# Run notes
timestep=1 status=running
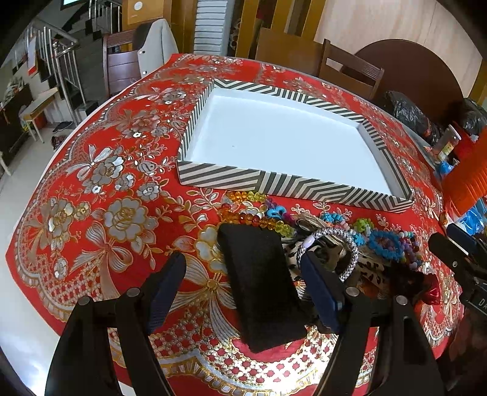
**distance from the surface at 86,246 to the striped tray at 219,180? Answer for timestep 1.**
about 15.6 cm

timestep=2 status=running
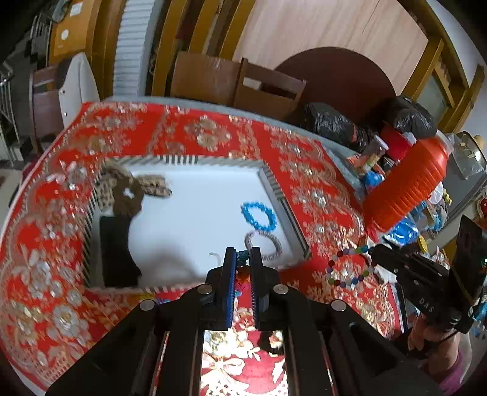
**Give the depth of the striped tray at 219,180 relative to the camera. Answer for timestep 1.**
about 17.7 cm

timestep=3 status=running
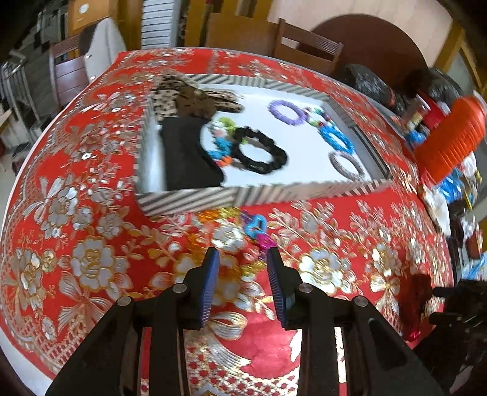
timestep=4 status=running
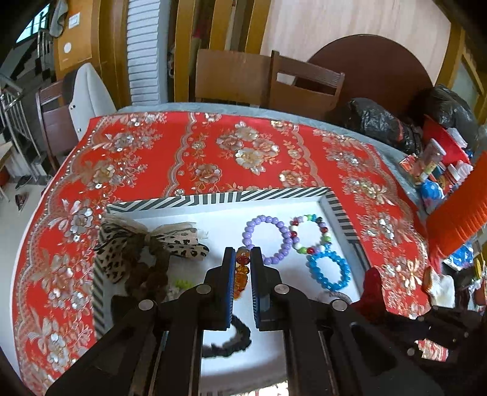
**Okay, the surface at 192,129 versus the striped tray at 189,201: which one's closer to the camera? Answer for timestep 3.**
the striped tray at 189,201

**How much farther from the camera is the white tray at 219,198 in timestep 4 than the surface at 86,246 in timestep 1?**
10.5 cm

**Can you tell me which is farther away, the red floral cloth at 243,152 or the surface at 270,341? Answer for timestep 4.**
the red floral cloth at 243,152

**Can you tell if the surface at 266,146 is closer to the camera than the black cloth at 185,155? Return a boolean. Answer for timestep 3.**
false

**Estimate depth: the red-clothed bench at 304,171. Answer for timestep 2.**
about 50.3 cm

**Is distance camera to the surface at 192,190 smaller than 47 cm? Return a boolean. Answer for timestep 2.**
true

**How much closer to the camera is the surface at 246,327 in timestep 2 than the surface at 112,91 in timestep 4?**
47.7 cm

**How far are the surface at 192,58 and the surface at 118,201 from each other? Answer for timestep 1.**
about 54.9 cm

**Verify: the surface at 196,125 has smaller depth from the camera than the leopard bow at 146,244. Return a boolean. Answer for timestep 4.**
false

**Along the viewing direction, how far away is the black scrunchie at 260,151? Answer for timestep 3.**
about 22.1 cm

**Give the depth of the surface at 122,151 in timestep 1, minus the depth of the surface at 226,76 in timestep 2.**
-61.4 cm

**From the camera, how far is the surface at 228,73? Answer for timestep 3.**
about 34.3 cm

